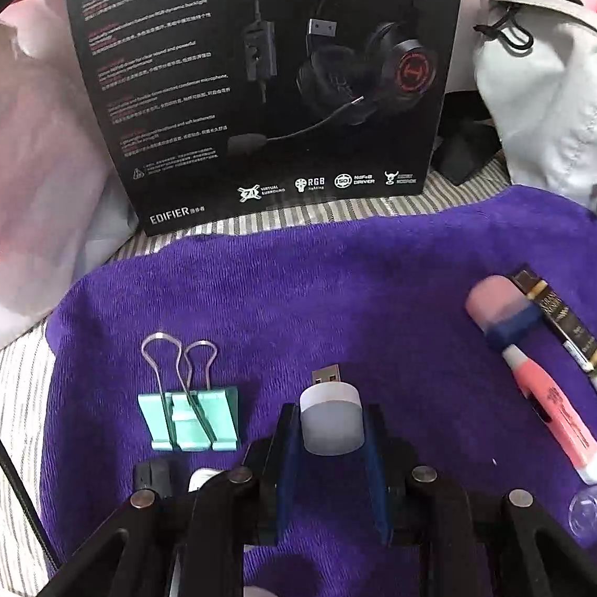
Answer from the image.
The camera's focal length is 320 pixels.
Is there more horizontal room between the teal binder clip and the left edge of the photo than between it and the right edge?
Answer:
no
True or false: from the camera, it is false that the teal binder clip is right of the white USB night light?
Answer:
true
